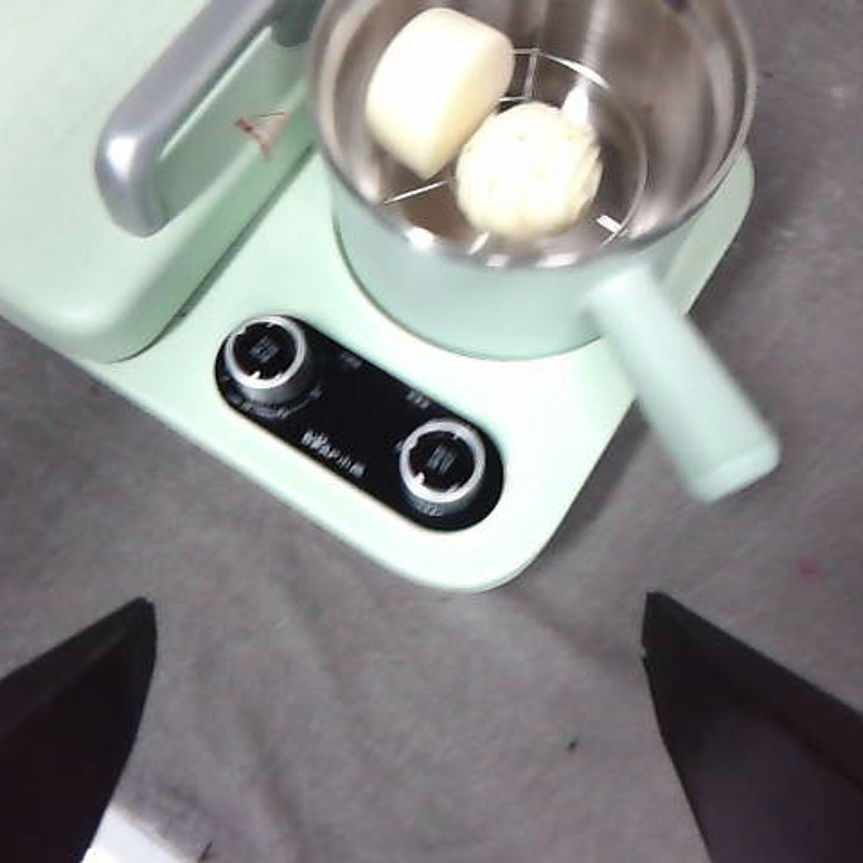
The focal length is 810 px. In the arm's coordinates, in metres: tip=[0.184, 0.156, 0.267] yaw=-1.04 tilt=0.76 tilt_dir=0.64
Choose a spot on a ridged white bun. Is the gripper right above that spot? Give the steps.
Ridged white bun: pixel (529, 171)
Where the gripper would land: (453, 711)
Gap right in the image ≈ 0.034 m
Gap up in the image ≈ 0.179 m
Image right, in the arm's axes = (cos(yaw), sin(yaw)) = (cos(-1.04), sin(-1.04)) = (0.506, -0.862)
Image up, in the arm's axes = (-sin(yaw), cos(yaw)) = (0.862, 0.506)
Move = gap right × image right + gap up × image up = 0.034 × (0.506, -0.862) + 0.179 × (0.862, 0.506) = (0.172, 0.061) m
Goal = tip + move = (0.184, 0.156) + (0.172, 0.061) = (0.356, 0.217) m
Length of the move = √(0.172² + 0.061²) = 0.182 m
Lined up (within 0.02 m)? 0.182 ≥ 0.02, so no
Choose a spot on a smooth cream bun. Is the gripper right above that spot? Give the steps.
Smooth cream bun: pixel (437, 88)
Where the gripper would land: (453, 711)
Gap right in the image ≈ 0.001 m
Gap up in the image ≈ 0.209 m
Image right, in the arm's axes = (cos(yaw), sin(yaw)) = (cos(-1.04), sin(-1.04)) = (0.506, -0.862)
Image up, in the arm's axes = (-sin(yaw), cos(yaw)) = (0.862, 0.506)
Move = gap right × image right + gap up × image up = 0.001 × (0.506, -0.862) + 0.209 × (0.862, 0.506) = (0.181, 0.105) m
Goal = tip + move = (0.184, 0.156) + (0.181, 0.105) = (0.365, 0.261) m
Length of the move = √(0.181² + 0.105²) = 0.209 m
Lined up (within 0.02 m)? 0.209 ≥ 0.02, so no
